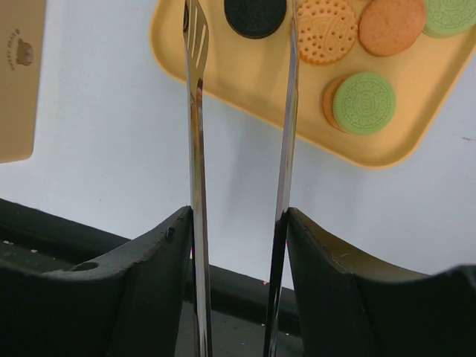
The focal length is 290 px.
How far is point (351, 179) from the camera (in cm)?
23.4
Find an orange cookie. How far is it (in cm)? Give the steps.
Position in the image: (326, 21)
Opposite edges: (299, 32), (357, 32)
Apparent size = 357 - 299 = 58 px
Real size ~ 4.0 cm
Depth = focal length * real size / apparent size = 290 * 4.0 / 58 = 20.0 cm
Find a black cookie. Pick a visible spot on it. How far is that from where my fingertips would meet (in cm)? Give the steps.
Where the fingertips would meet: pixel (238, 213), depth ~ 14.9 cm
Black cookie: pixel (255, 18), depth ~ 20.9 cm
Forward = object depth - fingertip depth = 20.9 - 14.9 = 6.0 cm
Right of the fingertips ~ 1.1 cm
Down from the fingertips ~ -13.4 cm
Total distance = sqrt(forward**2 + right**2 + down**2) = sqrt(6.0**2 + 1.1**2 + (-13.4)**2) = 14.7 cm
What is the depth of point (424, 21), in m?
0.196
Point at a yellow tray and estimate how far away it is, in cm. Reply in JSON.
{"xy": [247, 70], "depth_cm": 22.5}
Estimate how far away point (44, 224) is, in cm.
28.2
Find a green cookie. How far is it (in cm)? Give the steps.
Position in the image: (364, 103)
Opposite edges: (333, 103), (396, 103)
Apparent size = 396 - 333 = 63 px
Real size ~ 4.4 cm
Depth = focal length * real size / apparent size = 290 * 4.4 / 63 = 20.3 cm
